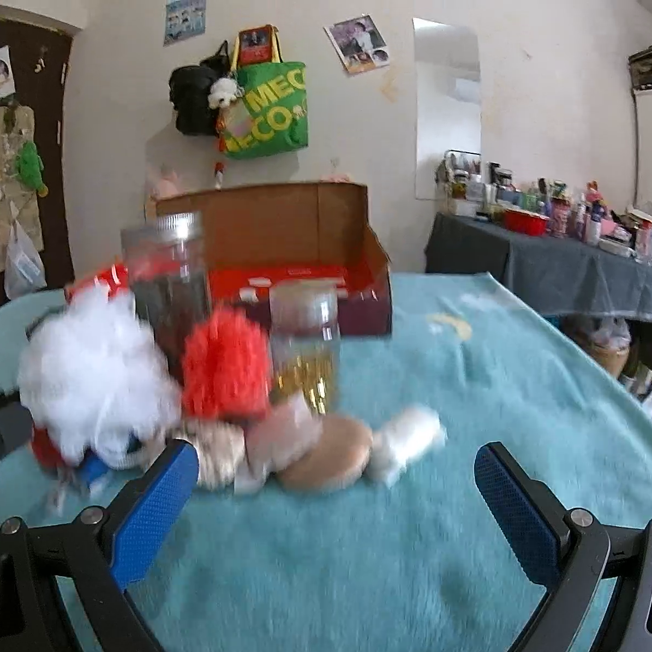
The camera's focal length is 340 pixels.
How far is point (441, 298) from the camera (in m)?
0.424
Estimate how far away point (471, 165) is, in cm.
120.4
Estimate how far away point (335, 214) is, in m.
0.498
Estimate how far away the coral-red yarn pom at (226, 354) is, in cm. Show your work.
True size ≈ 5.4 cm
Edges: (226, 309), (226, 416)
Size in pixels = 416 − 309 = 107 px
Distance = focal length × true size / size in pixels = 340 × 5.4 / 107 = 17.2 cm
